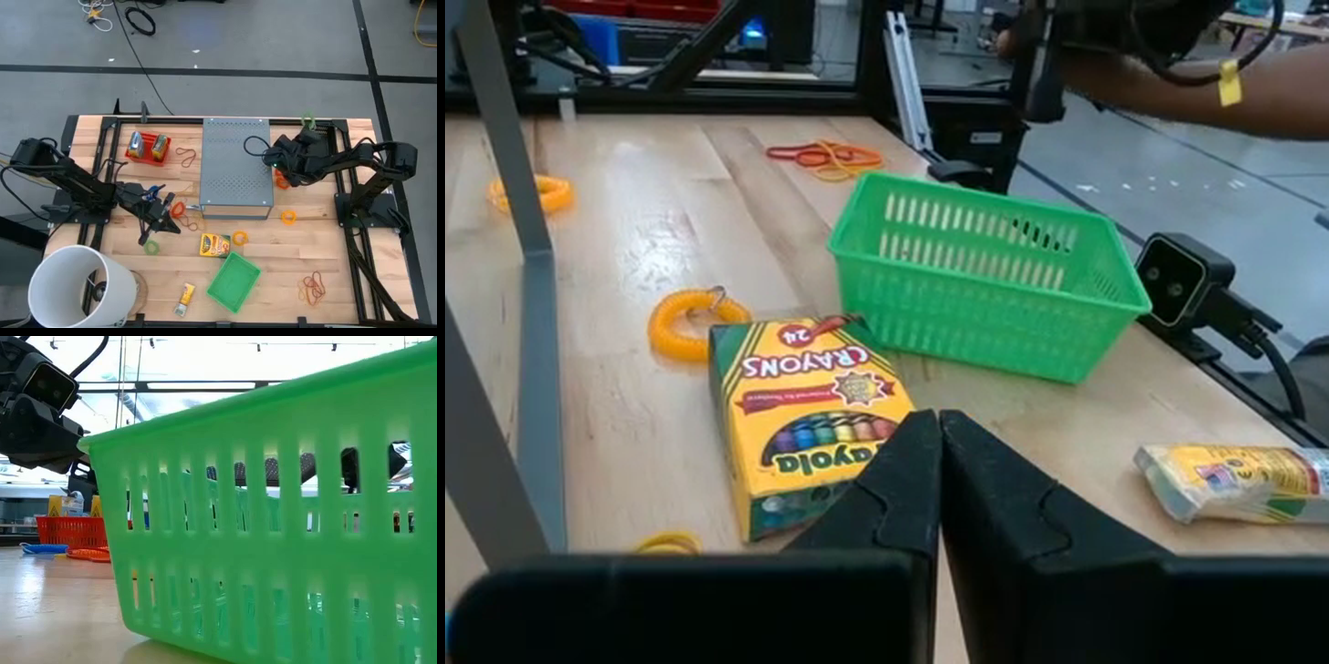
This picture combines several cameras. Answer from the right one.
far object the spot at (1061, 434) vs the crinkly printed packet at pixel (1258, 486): The spot at (1061, 434).
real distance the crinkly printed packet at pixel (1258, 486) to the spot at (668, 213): 37.4 cm.
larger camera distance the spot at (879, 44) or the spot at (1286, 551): The spot at (879, 44).
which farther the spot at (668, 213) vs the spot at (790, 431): The spot at (668, 213).
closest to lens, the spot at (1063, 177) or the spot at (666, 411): The spot at (666, 411).
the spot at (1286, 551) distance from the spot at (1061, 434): 9.9 cm.
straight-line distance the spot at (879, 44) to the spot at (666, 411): 51.5 cm.
